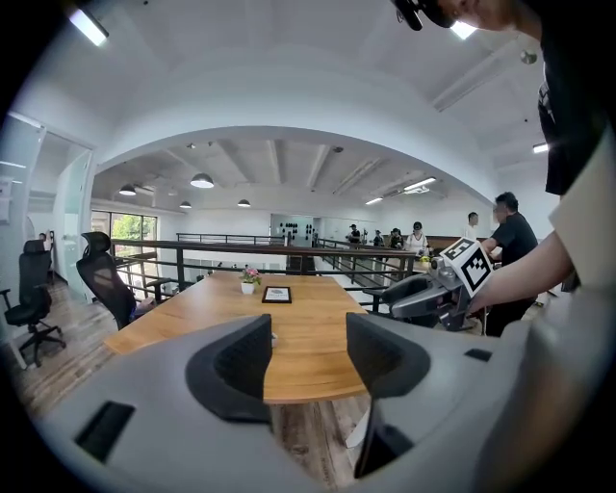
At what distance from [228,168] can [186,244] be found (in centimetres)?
461.3

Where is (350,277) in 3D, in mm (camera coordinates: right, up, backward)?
(971, -762, -3230)

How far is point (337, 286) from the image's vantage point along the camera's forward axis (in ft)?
3.374

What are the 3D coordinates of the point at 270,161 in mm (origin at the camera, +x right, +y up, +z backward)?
(-1278, 2836, -4451)

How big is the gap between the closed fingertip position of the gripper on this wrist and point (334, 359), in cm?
38.2

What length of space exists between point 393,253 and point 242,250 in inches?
62.24

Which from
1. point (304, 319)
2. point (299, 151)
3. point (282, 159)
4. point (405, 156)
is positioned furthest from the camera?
point (282, 159)

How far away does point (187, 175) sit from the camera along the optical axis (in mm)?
4376

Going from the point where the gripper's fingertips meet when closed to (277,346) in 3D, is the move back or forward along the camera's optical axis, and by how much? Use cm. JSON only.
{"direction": "forward", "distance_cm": 29.1}

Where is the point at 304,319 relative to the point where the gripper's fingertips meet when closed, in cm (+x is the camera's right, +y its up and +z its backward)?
(-2.5, -26.5, -47.0)

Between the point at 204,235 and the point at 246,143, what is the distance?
170.65 inches

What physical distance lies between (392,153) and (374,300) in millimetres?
1687

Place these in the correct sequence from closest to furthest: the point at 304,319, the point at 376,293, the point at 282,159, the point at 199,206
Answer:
the point at 304,319 → the point at 376,293 → the point at 282,159 → the point at 199,206

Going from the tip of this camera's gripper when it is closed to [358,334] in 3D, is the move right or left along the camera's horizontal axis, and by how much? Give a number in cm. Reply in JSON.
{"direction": "right", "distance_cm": 2.2}

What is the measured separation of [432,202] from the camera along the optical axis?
4.303 metres

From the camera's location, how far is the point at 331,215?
640.5 centimetres

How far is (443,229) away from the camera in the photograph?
3.999 metres

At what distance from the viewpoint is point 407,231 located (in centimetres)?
505.8

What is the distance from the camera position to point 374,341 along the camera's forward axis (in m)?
0.061

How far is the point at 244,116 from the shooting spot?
109.9 centimetres

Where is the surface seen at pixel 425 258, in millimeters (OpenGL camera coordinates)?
(1901, -224, -1980)

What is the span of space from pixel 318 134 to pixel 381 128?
0.771 meters

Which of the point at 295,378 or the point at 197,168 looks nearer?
the point at 295,378

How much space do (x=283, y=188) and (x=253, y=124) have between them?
5054 millimetres

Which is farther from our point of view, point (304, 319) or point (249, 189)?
point (249, 189)

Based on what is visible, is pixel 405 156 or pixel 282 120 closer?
pixel 282 120

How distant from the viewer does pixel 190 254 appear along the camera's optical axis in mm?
4735
